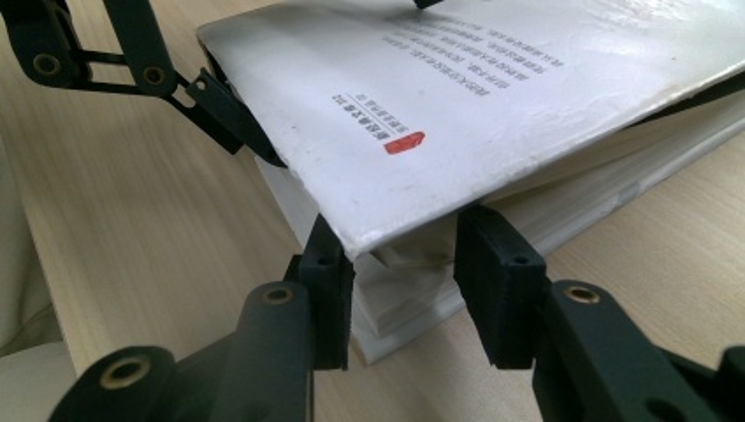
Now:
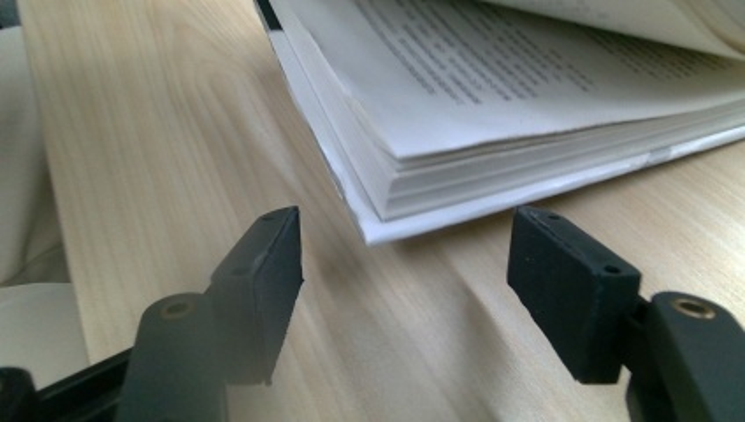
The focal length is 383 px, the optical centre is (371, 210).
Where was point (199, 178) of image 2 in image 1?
[186, 239]
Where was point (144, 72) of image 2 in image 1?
[118, 129]
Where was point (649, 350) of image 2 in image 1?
on the gripper
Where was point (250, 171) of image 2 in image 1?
[236, 226]
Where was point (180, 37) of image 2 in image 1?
hidden
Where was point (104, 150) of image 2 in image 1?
[86, 219]
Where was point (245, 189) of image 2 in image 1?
[233, 245]
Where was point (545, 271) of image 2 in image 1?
on the gripper
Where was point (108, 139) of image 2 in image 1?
[89, 207]
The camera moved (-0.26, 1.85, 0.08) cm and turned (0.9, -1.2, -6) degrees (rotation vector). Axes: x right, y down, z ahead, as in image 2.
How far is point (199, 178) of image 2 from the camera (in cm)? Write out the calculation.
Same point in image 1: (186, 239)
Lens distortion: small
Without the rotation = (186, 239) rotated by (-0.9, 1.2, 6) degrees = (193, 226)
Disparity in y = 226 − 178 = 48 px
Pixels from centre = 226 − 210 = 16 px
Depth = (focal length × move down − pixels from centre × move ahead) / disparity = (383 × 1.85 − 16 × 0.08) / 48 = (708.55 − 1.28) / 48 = 707.27 / 48 = 14.7 cm
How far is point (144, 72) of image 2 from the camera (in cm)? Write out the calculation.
Same point in image 1: (118, 129)
Lens distortion: small
Without the rotation = (118, 129) rotated by (-0.9, 1.2, 6) degrees = (140, 111)
Disparity in y = 111 − 72 = 39 px
Pixels from centre = 111 − 210 = -99 px
Depth = (focal length × move down − pixels from centre × move ahead) / disparity = (383 × 1.85 − (-99) × 0.08) / 39 = (708.55 − (-7.92)) / 39 = 716.47 / 39 = 18.4 cm
